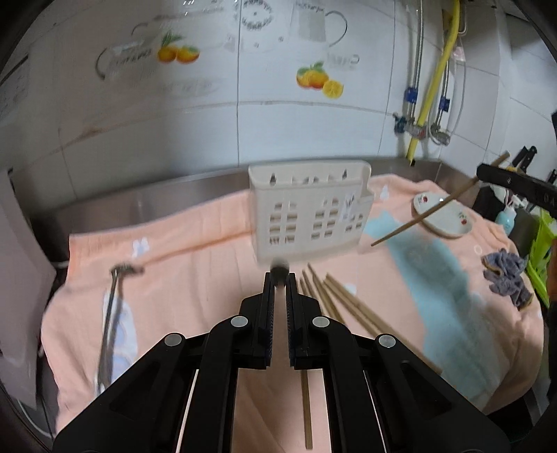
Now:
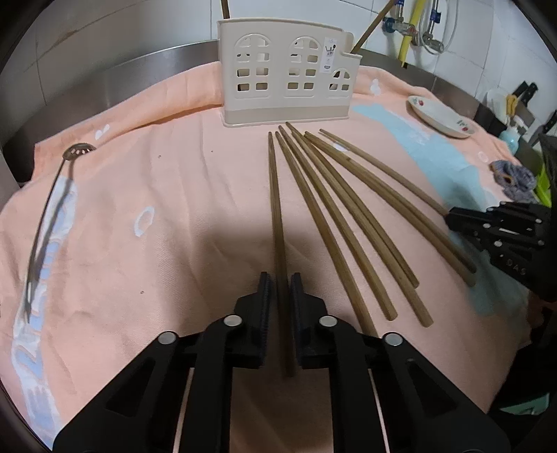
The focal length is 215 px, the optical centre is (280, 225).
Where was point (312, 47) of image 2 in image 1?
[334, 204]
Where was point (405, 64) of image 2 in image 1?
[412, 162]
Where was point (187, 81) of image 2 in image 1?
[220, 213]
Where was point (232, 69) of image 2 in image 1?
[265, 227]
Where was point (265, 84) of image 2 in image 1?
[292, 239]
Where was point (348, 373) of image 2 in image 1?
on the gripper
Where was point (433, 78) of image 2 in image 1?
[438, 165]
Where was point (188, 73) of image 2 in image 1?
[221, 204]
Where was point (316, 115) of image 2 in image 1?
[332, 252]
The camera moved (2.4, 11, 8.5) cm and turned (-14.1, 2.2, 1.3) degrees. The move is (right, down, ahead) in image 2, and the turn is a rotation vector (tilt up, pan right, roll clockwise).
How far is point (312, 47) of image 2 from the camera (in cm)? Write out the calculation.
In image 1: (334, 204)
Lens distortion: too large to triangulate
Depth by eye ≈ 18.7 cm
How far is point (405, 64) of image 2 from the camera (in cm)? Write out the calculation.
In image 1: (412, 162)
Lens distortion: too large to triangulate
Depth by eye ≈ 35.9 cm
